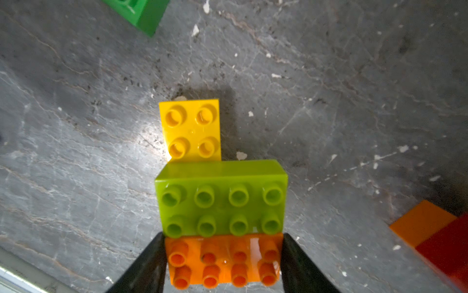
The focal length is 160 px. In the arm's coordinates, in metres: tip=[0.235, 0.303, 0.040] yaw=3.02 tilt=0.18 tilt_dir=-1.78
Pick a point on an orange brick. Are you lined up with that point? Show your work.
Orange brick: pixel (222, 261)
Where the gripper would land: (227, 240)
Offset right in the image ≈ -0.003 m
Offset up in the image ≈ -0.006 m
Image right, in the arm's axes = (cos(yaw), sin(yaw)) = (cos(3.02), sin(3.02)) = (-0.993, 0.121)
Image up, in the arm's axes = (-sin(yaw), cos(yaw)) = (-0.121, -0.993)
Move = offset right × image right + offset up × image up = -0.003 × (-0.993, 0.121) + (-0.006) × (-0.121, -0.993) = (0.004, 0.006) m
New position = tip + move = (0.235, 0.303) + (0.004, 0.006) = (0.239, 0.309) m
Distance to move = √(0.004² + 0.006²) = 0.007 m
Lined up (within 0.02 m)? 0.007 < 0.02, so yes
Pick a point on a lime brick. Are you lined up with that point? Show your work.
Lime brick: pixel (221, 197)
Where the gripper would land: (227, 240)
Offset right in the image ≈ -0.004 m
Offset up in the image ≈ 0.030 m
Image right, in the arm's axes = (cos(yaw), sin(yaw)) = (cos(3.02), sin(3.02)) = (-0.993, 0.121)
Image up, in the arm's axes = (-sin(yaw), cos(yaw)) = (-0.121, -0.993)
Move = offset right × image right + offset up × image up = -0.004 × (-0.993, 0.121) + 0.030 × (-0.121, -0.993) = (0.000, -0.030) m
New position = tip + move = (0.235, 0.303) + (0.000, -0.030) = (0.235, 0.273) m
Distance to move = √(0.000² + (-0.030)²) = 0.030 m
Lined up (within 0.02 m)? 0.030 ≥ 0.02, so no
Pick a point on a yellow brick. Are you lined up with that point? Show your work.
Yellow brick: pixel (191, 129)
Where the gripper would land: (227, 240)
Offset right in the image ≈ -0.020 m
Offset up in the image ≈ 0.059 m
Image right, in the arm's axes = (cos(yaw), sin(yaw)) = (cos(3.02), sin(3.02)) = (-0.993, 0.121)
Image up, in the arm's axes = (-sin(yaw), cos(yaw)) = (-0.121, -0.993)
Move = offset right × image right + offset up × image up = -0.020 × (-0.993, 0.121) + 0.059 × (-0.121, -0.993) = (0.013, -0.061) m
New position = tip + move = (0.235, 0.303) + (0.013, -0.061) = (0.248, 0.242) m
Distance to move = √(0.013² + (-0.061)²) = 0.062 m
Lined up (within 0.02 m)? 0.062 ≥ 0.02, so no
